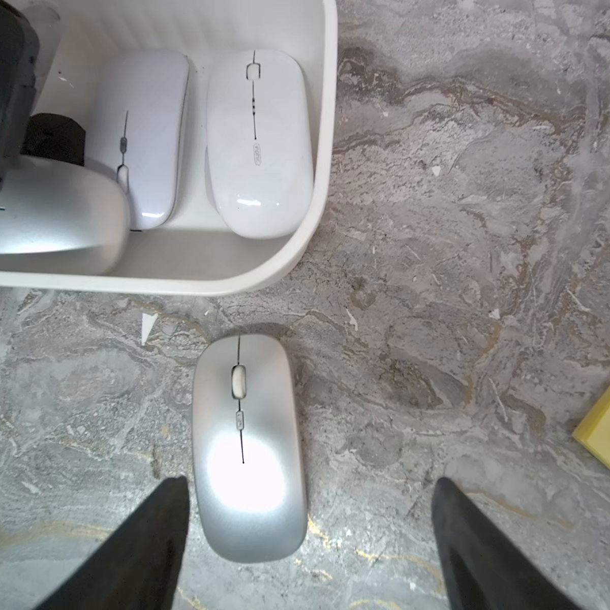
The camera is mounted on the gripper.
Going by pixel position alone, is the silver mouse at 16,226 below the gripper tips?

No.

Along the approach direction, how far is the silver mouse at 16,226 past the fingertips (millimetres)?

100 mm.

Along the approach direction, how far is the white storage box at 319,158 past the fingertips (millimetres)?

90 mm.

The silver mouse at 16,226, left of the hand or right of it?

Left.

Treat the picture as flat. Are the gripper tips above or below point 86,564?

Above.

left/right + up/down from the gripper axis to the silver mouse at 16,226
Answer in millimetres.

Left by 145 mm, up by 44 mm.

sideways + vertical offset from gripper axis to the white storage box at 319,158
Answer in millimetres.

Right by 3 mm, up by 74 mm.

